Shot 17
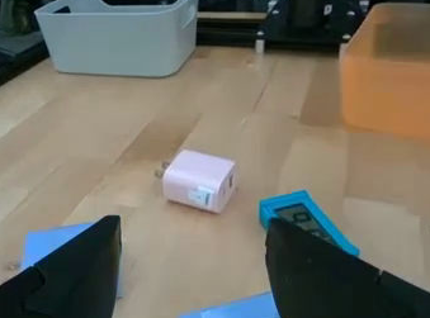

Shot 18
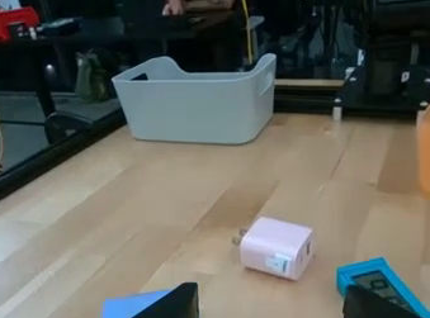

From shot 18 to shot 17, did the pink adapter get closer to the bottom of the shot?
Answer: no
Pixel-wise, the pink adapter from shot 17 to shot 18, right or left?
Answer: right
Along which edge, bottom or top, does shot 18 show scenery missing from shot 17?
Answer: top
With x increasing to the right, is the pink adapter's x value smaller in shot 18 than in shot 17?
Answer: no
